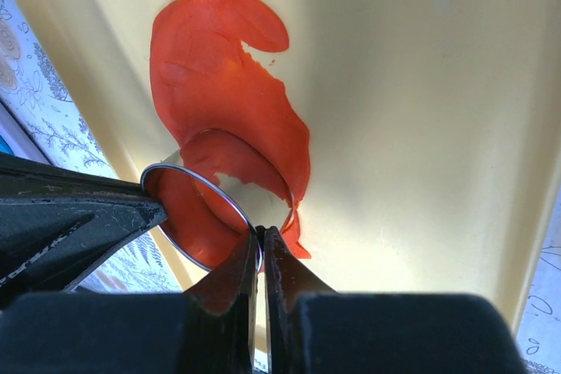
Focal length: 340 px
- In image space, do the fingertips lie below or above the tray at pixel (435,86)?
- below
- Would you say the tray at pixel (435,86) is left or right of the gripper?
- right
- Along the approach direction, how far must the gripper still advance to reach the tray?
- 0.009 m
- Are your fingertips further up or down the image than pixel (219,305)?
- up
